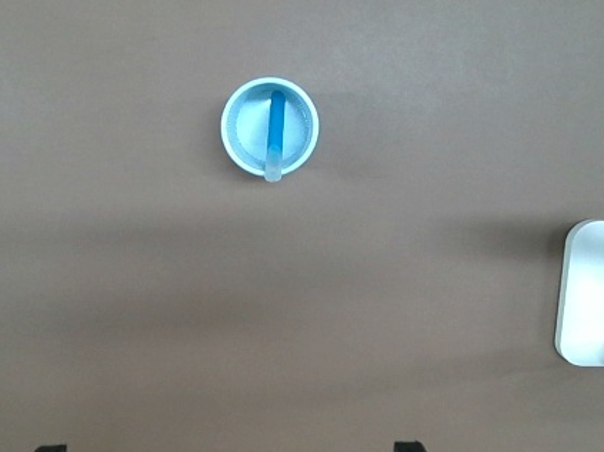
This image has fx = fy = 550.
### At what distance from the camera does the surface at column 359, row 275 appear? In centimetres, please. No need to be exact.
64 cm

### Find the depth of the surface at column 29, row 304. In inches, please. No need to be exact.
25 in

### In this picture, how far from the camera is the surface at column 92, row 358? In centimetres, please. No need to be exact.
65 cm

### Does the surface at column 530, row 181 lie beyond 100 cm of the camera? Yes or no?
no

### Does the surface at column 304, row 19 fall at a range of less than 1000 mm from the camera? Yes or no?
yes

